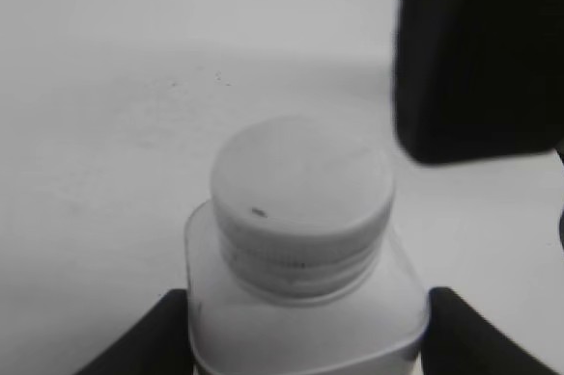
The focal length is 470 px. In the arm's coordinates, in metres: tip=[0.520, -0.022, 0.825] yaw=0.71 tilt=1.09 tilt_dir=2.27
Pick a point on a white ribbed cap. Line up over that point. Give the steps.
White ribbed cap: pixel (303, 192)
Spot straight below the gripper: (309, 325)
Offset right in the picture ≈ -0.003 m
Offset up in the picture ≈ 0.010 m
Picture right, in the arm's axes = (cos(yaw), sin(yaw)) = (cos(0.71), sin(0.71)) = (0.758, 0.652)
Picture up, in the arm's axes = (-sin(yaw), cos(yaw)) = (-0.652, 0.758)
Move = offset right · picture right + offset up · picture up = -0.003 · (0.758, 0.652) + 0.010 · (-0.652, 0.758) = (-0.009, 0.006) m
Goal = tip + move = (0.520, -0.022) + (-0.009, 0.006) = (0.511, -0.016) m
Length of the move = √((-0.009)² + 0.006²) = 0.011 m
Lined up before the move (within 0.02 m)? 0.011 < 0.02, so yes
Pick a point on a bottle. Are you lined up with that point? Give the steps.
Bottle: pixel (310, 309)
Spot straight below the gripper: (309, 325)
Offset right in the picture ≈ -0.001 m
Offset up in the picture ≈ -0.006 m, after correcting for the viewing angle (in raw pixels, the point is above the landing spot)
Picture right, in the arm's axes = (cos(yaw), sin(yaw)) = (cos(0.71), sin(0.71)) = (0.758, 0.652)
Picture up, in the arm's axes = (-sin(yaw), cos(yaw)) = (-0.652, 0.758)
Move = offset right · picture right + offset up · picture up = -0.001 · (0.758, 0.652) + (-0.006) · (-0.652, 0.758) = (0.003, -0.005) m
Goal = tip + move = (0.520, -0.022) + (0.003, -0.005) = (0.523, -0.027) m
Length of the move = √(0.003² + (-0.005)²) = 0.006 m
Lined up (within 0.02 m)? 0.006 < 0.02, so yes
